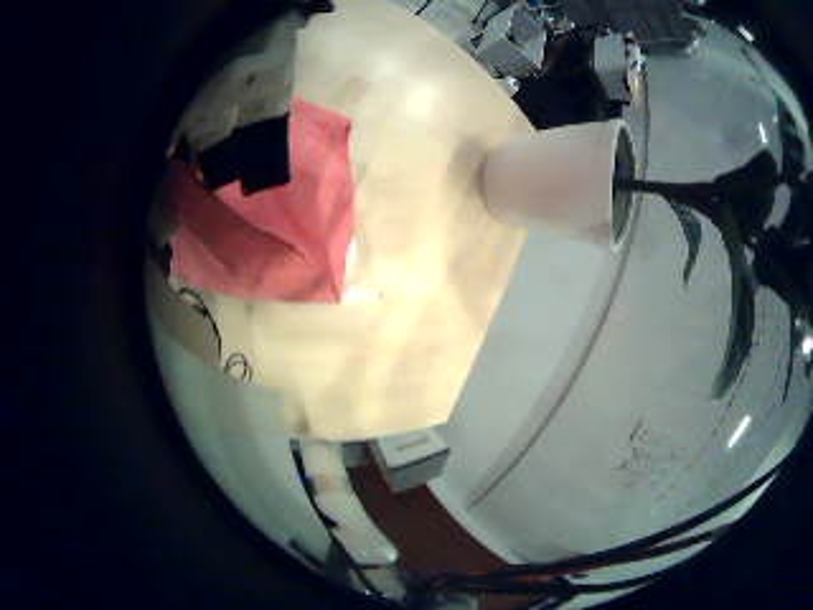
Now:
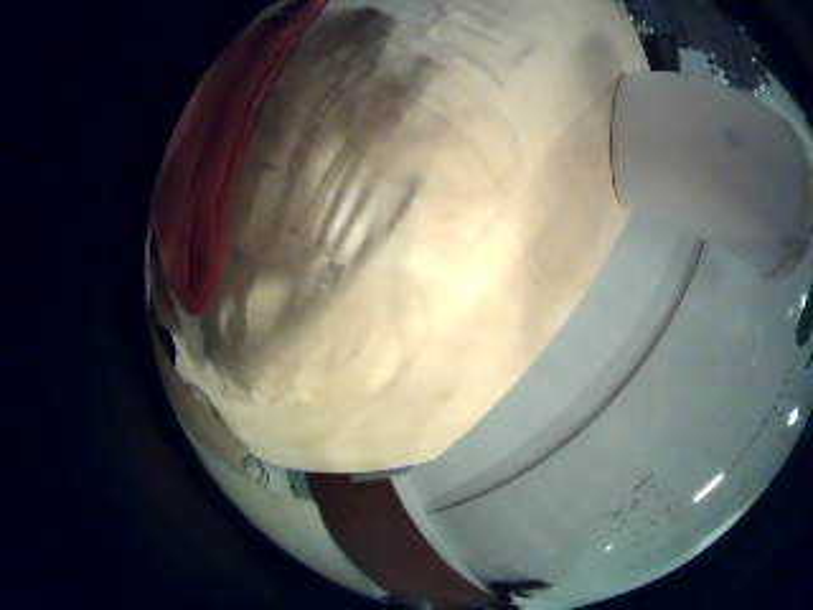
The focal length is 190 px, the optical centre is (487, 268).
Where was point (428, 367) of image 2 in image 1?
[418, 329]
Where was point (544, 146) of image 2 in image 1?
[441, 229]
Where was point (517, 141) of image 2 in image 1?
[428, 234]
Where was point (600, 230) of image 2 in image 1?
[498, 246]
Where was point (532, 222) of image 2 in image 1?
[446, 259]
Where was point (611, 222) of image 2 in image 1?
[506, 238]
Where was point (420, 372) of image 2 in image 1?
[415, 332]
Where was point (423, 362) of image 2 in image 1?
[415, 326]
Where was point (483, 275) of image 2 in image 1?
[431, 284]
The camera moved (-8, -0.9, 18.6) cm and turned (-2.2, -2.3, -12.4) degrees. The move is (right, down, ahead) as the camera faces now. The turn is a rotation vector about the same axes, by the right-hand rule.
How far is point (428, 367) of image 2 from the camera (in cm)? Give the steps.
Match in image 1: (418, 329)
Lens distortion: too large to triangulate
Depth ≈ 13.3 cm
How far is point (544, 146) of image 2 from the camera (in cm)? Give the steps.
Match in image 1: (441, 229)
Lens distortion: too large to triangulate
Depth ≈ 10.3 cm
